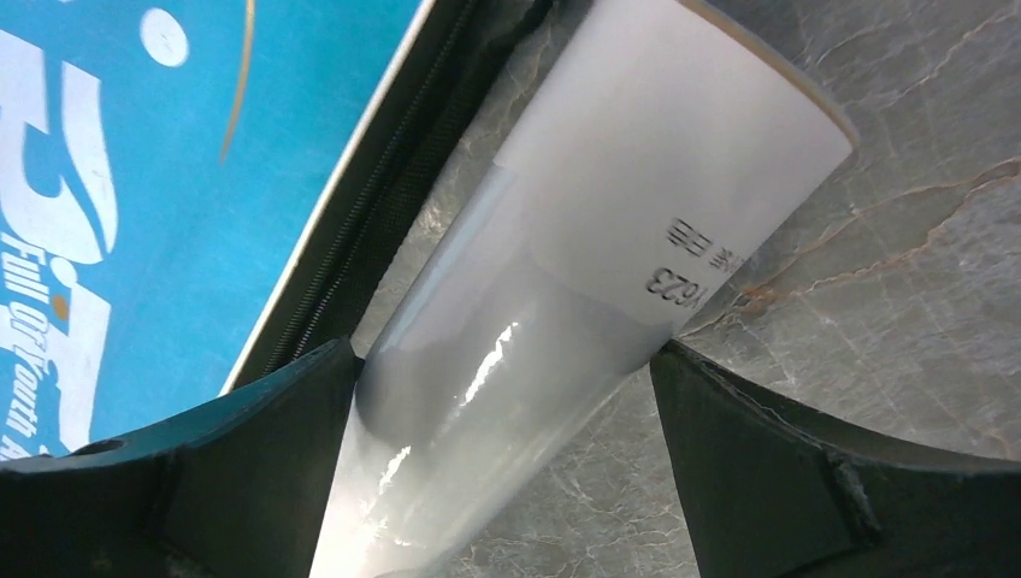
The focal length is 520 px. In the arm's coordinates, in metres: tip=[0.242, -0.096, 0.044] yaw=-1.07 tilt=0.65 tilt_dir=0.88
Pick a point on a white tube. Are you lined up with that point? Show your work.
White tube: pixel (678, 139)
Going straight down, the gripper lands at: (502, 349)
Offset right in the image ≈ 0.042 m
Offset up in the image ≈ 0.058 m
Image right, in the arm's axes = (cos(yaw), sin(yaw)) = (cos(-1.07), sin(-1.07)) = (0.480, -0.877)
Image up, in the arm's axes = (-sin(yaw), cos(yaw)) = (0.877, 0.480)
Move = offset right × image right + offset up × image up = 0.042 × (0.480, -0.877) + 0.058 × (0.877, 0.480) = (0.071, -0.009) m
Target = tip + move = (0.242, -0.096) + (0.071, -0.009) = (0.313, -0.105) m
Length of the move = √(0.071² + (-0.009)²) = 0.072 m
Lined up (within 0.02 m)? 0.072 ≥ 0.02, so no
